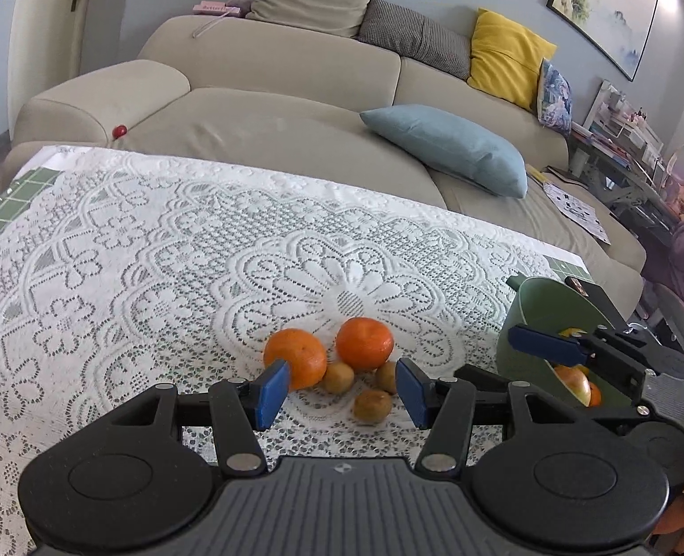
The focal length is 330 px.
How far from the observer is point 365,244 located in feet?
1.387

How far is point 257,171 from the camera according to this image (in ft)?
1.649

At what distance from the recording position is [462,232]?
54.3 centimetres

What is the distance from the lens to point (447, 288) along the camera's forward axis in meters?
0.403

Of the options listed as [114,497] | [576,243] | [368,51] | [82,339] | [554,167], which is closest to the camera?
[114,497]

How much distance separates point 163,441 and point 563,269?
0.740 meters

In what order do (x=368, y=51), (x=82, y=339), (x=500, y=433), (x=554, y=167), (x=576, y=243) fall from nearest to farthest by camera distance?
(x=82, y=339), (x=500, y=433), (x=576, y=243), (x=368, y=51), (x=554, y=167)

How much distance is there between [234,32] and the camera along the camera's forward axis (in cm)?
90.8

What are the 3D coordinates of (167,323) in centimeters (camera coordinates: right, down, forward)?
(-14.7, 3.8, 25.1)

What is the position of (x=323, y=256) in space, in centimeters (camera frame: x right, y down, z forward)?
(-2.1, -2.5, 38.0)

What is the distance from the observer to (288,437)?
0.212m

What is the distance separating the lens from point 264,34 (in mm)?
938

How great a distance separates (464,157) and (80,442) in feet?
2.702

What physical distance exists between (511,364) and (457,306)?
124mm

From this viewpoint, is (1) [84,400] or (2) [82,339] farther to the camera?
(2) [82,339]

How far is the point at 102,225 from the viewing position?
12.29 inches

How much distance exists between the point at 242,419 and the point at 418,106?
0.939 meters

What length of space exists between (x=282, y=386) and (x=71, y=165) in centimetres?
53.9

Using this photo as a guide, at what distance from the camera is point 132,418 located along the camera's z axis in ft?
0.225

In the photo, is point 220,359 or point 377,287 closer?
point 220,359

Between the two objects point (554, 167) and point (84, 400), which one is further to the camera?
point (554, 167)

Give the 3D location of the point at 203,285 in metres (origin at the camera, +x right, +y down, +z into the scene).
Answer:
(-0.130, 0.007, 0.293)

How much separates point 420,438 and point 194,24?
54.09 inches
